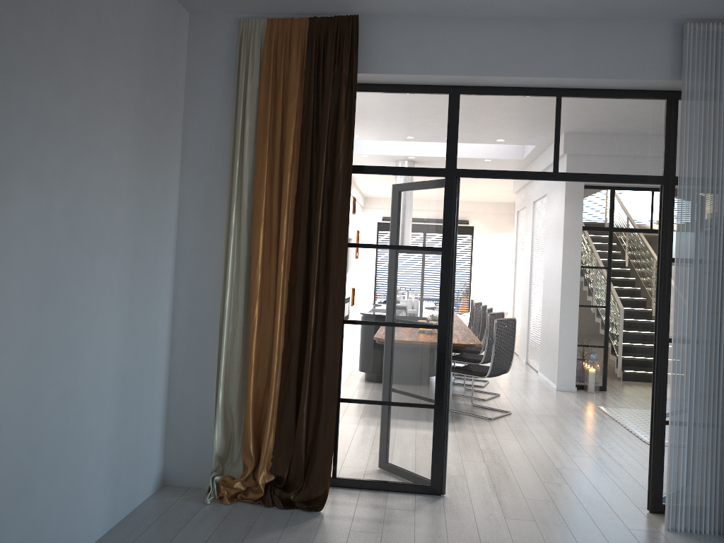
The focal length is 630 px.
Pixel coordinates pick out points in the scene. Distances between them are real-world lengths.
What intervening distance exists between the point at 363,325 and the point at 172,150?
1667mm

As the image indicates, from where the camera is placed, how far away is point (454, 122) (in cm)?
415

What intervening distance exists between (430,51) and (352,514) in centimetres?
288

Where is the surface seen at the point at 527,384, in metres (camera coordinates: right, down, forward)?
(2.23, 1.75, 8.48)

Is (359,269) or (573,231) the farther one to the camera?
(573,231)

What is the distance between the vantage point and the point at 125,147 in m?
3.33

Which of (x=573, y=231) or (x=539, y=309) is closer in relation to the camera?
(x=573, y=231)

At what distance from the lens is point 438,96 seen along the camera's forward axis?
4.17 meters

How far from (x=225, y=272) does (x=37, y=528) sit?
1.76 meters

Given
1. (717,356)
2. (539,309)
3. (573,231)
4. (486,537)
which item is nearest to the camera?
(486,537)

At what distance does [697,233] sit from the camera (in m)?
3.75

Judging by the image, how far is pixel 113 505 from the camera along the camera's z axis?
339cm

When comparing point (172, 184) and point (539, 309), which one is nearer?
point (172, 184)

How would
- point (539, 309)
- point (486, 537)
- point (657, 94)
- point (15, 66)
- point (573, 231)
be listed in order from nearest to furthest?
point (15, 66)
point (486, 537)
point (657, 94)
point (573, 231)
point (539, 309)

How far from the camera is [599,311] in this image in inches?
326

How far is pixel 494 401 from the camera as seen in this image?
7.24 metres

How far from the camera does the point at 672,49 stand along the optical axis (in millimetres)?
3833

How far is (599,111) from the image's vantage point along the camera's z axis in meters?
4.08

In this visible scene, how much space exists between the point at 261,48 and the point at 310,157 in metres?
0.80

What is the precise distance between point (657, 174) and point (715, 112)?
0.48 meters

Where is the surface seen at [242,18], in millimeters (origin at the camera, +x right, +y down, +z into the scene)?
(-777, -1532, 4062)

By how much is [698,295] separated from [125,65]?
3.51 m

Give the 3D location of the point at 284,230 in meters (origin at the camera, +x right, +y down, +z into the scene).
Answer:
(-0.48, -0.15, 3.90)
